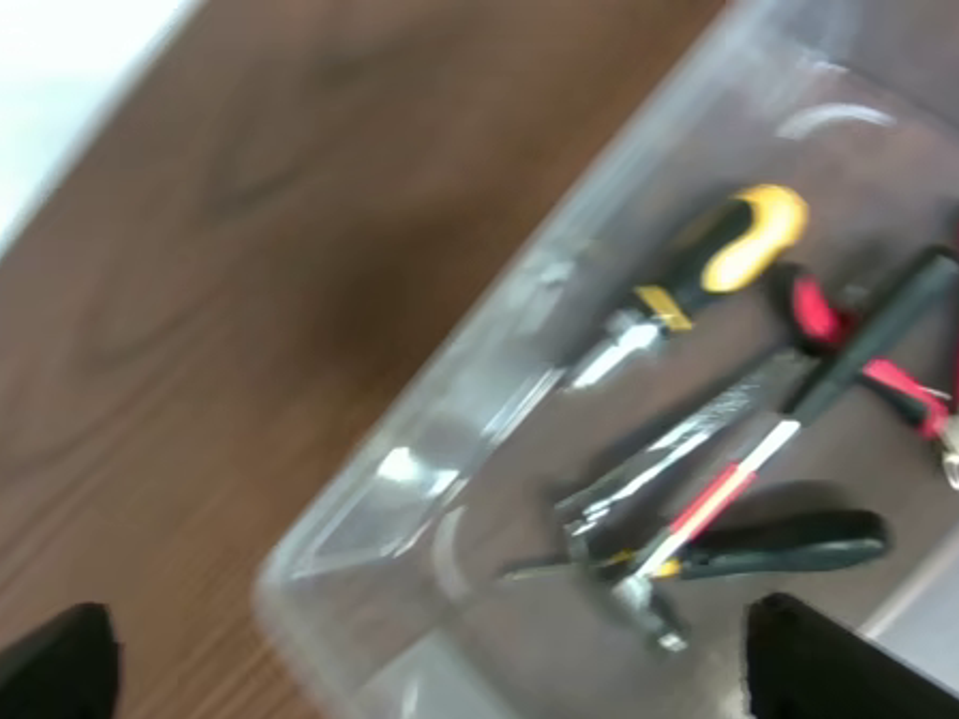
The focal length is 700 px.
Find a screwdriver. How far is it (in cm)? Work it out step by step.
Location: (724, 249)
Edge pixels: (583, 358), (797, 195)
Apparent size = √((797 - 583)² + (358 - 195)²) = 269 px
Real size ≈ 10.7 cm
Distance from the camera = focal length · real size / apparent size = 700 · 10.7 / 269 = 27.8 cm
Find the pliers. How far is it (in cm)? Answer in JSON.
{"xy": [949, 416], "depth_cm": 26.6}
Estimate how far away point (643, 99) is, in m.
0.318
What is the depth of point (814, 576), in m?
0.273
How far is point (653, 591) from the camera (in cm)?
28.8
